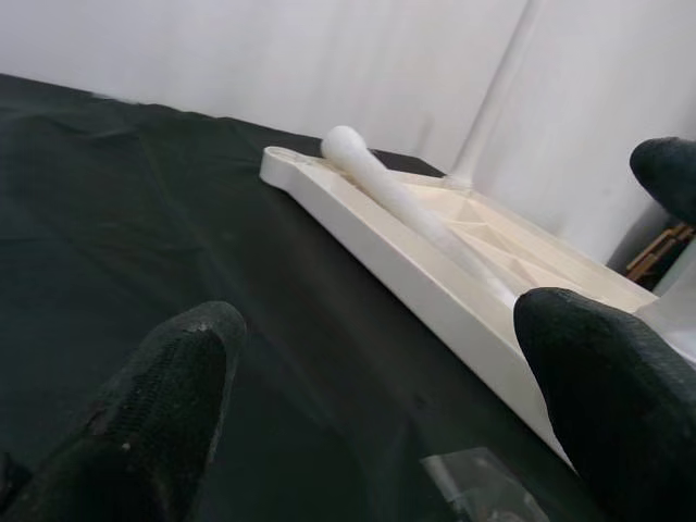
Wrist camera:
When you look at this photo, can you tell me which of the two, pixel 374,360 or pixel 468,286, is positioned farther away from the camera that took it?
Answer:
pixel 468,286
Depth to pixel 111,139, please. I need it in cm. Leave out the unit.
Answer:
44.6
At what distance from the camera does pixel 177,331 appear, in cm? Leave out the unit.
Answer:
8.0
What is the distance between the camera and pixel 629,388, in cm? Leave out the unit.
Answer:
6.5
How far away does pixel 401,235 sit from the point where this was shot, in cm? Leave out the unit.
Answer:
38.8
Not the pixel distance, the real one: how far is pixel 468,286 from pixel 111,139, in cm? Leave out the unit.
Answer:
37.7
